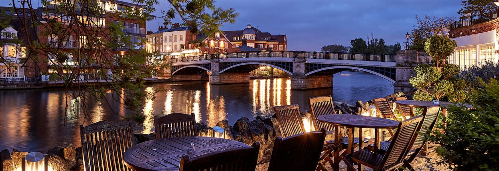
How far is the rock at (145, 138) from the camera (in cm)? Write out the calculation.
Edge pixels: (135, 138), (155, 134)
True size ~ 27.6 cm
Apparent size = sqrt((155 - 135)**2 + (138 - 134)**2) = 20 px
Focal length ~ 380 px
Distance = focal length * true size / apparent size = 380 * 27.6 / 20 = 524.4 cm
